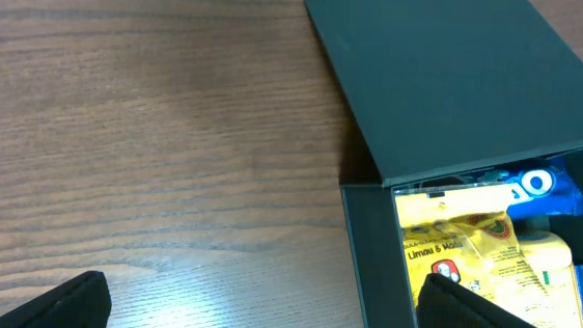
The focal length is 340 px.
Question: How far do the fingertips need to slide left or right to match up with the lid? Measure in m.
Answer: right by 0.15

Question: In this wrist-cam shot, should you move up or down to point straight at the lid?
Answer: up

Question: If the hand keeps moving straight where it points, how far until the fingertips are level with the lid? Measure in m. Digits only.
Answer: 0.19

